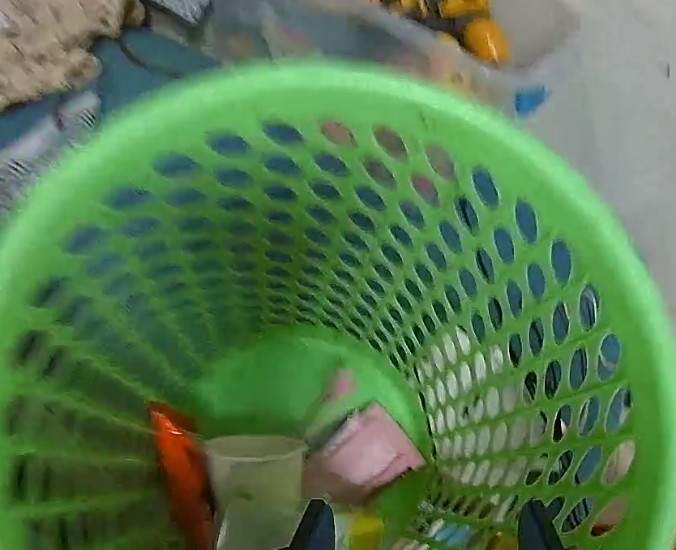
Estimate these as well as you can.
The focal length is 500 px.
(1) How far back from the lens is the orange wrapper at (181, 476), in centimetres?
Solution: 28 cm
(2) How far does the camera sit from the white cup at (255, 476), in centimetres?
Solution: 28 cm
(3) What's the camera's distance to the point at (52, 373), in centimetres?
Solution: 17 cm
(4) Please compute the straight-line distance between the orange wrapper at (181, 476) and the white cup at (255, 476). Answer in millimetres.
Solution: 48 mm
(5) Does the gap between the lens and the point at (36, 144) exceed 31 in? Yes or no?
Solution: no
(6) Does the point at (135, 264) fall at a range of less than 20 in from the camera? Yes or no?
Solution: yes
